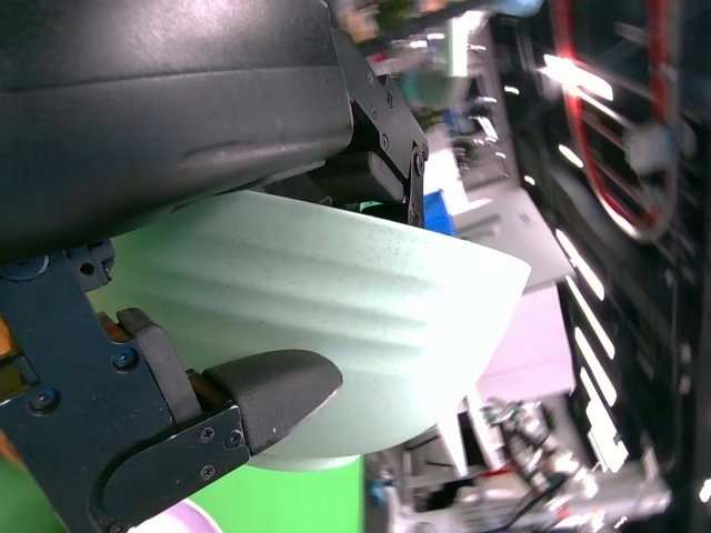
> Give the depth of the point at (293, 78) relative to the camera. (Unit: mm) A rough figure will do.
64 millimetres
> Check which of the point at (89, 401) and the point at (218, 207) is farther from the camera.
the point at (218, 207)
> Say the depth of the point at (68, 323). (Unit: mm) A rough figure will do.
61 millimetres
